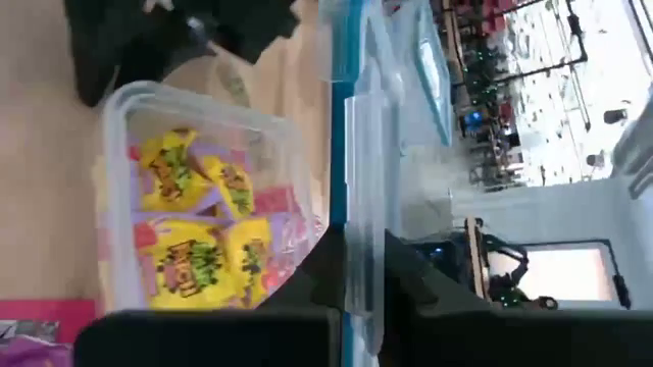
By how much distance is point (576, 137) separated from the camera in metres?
3.781

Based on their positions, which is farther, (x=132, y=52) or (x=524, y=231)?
(x=524, y=231)

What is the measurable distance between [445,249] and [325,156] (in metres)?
3.013

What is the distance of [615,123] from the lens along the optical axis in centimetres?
366.2

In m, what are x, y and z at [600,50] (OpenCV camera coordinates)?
(2.922, -1.436, 3.500)

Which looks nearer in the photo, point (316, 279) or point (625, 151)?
point (316, 279)

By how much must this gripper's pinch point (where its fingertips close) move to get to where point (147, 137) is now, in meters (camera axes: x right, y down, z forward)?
(-0.138, -0.052, 0.125)

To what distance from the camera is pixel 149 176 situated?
0.228 meters

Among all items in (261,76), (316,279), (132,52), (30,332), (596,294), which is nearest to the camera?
(316,279)

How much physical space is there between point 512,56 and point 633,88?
4.276 ft

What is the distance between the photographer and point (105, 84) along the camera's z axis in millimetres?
213

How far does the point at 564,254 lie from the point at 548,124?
148.3 cm

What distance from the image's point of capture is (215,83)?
0.309 metres

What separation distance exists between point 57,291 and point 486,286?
3.272 m

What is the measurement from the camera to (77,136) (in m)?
0.199

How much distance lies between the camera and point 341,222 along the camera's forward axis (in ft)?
0.293

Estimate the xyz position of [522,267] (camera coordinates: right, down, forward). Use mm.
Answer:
(1979, 838, 3318)

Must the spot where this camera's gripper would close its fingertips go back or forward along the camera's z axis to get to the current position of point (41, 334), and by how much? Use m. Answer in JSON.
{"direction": "forward", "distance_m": 0.059}

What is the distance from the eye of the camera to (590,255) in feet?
11.489

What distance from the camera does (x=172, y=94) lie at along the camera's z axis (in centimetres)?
24.5

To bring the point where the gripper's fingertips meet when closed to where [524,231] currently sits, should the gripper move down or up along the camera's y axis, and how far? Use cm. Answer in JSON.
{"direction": "down", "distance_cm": 53.4}

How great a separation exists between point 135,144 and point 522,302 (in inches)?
151.57

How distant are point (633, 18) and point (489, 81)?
1.528m

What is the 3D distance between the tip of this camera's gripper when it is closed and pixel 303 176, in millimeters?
299

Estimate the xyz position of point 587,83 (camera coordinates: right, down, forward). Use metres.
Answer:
(2.878, -1.125, 3.620)

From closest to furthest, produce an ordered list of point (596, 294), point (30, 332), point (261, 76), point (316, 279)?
1. point (316, 279)
2. point (30, 332)
3. point (261, 76)
4. point (596, 294)
